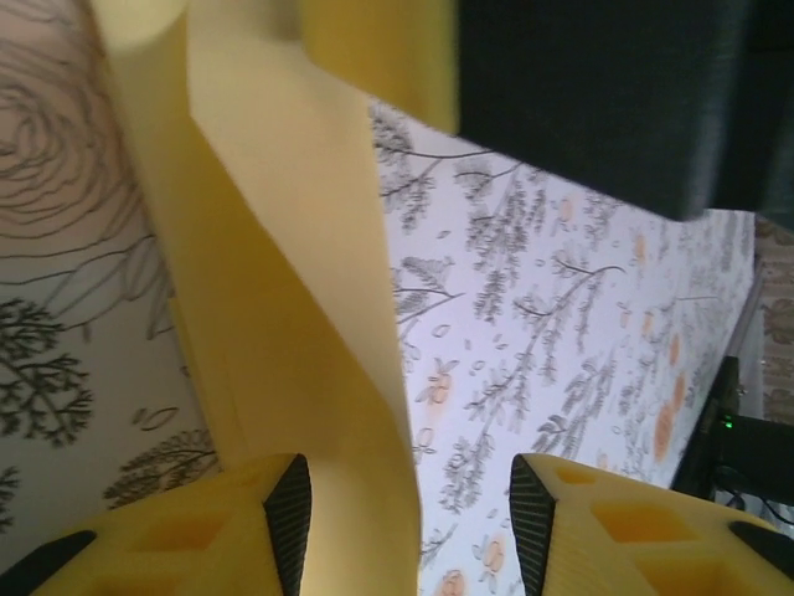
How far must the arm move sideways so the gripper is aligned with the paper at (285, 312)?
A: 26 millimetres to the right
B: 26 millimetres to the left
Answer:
B
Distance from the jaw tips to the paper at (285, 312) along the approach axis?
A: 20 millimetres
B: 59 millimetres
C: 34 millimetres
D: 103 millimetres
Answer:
A
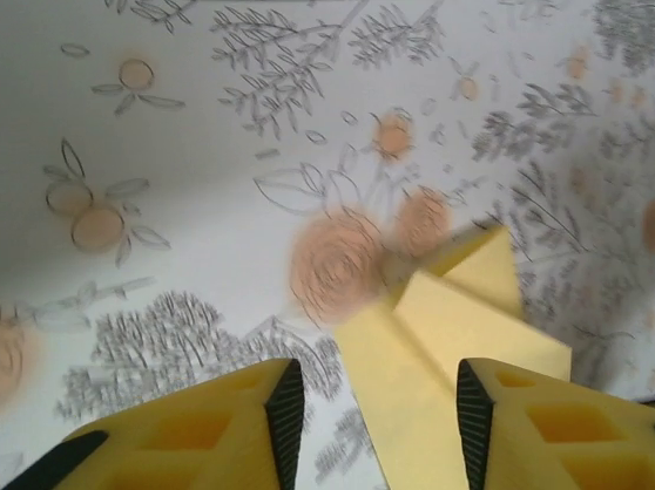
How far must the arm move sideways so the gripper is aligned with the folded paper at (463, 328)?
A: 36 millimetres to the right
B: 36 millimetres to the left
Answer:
A
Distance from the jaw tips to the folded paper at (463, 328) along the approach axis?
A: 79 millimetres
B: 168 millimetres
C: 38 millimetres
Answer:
A
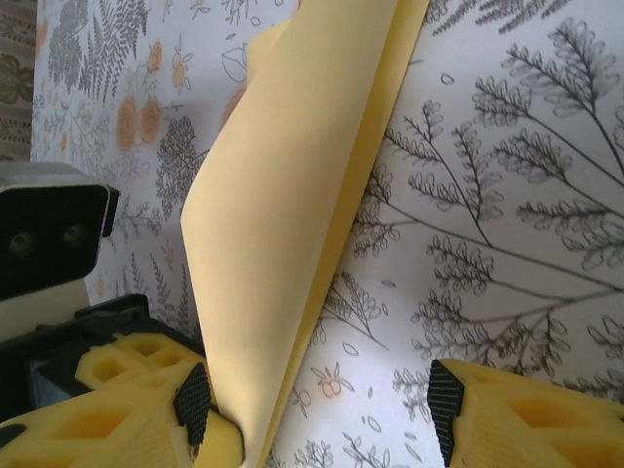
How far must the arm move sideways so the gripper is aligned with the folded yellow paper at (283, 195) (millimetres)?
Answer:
10 millimetres to the left
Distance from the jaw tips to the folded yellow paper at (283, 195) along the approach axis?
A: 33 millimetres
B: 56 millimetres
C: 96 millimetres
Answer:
A
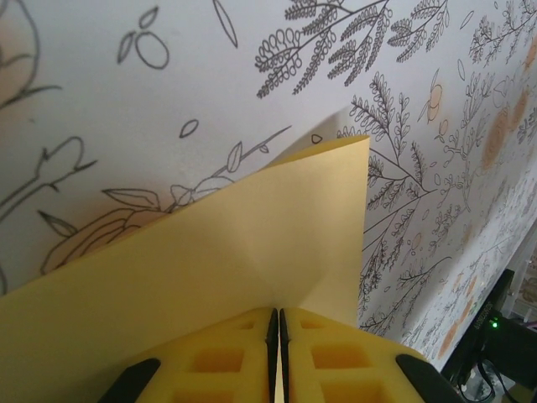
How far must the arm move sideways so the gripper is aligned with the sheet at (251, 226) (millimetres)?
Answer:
6 millimetres to the left
